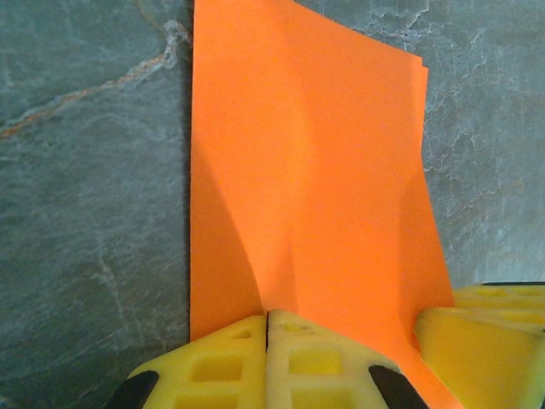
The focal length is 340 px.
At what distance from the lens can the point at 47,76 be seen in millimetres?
57

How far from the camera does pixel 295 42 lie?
8.7cm

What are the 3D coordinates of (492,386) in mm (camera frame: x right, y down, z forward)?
(63, 51, 94)

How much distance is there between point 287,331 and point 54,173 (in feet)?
0.191

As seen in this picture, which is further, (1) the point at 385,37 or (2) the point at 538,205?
(2) the point at 538,205

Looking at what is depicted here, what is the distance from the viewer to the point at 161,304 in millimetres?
75

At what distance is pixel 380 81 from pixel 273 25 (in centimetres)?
4.5

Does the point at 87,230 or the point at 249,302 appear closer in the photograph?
the point at 87,230

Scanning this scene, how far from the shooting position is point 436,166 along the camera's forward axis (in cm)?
14.4

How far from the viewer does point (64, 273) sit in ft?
0.204

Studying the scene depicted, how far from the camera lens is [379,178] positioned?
11.6 cm

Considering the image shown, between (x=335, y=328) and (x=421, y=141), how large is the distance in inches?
3.18

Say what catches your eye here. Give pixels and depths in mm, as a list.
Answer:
- paper [306, 170]: 94 mm

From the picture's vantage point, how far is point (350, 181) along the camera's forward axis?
107 mm

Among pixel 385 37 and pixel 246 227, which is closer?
pixel 246 227

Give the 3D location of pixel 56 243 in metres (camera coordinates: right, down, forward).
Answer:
(-0.039, 0.007, 0.061)

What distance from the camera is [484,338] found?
0.320 feet

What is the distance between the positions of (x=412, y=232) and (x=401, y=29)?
75 millimetres
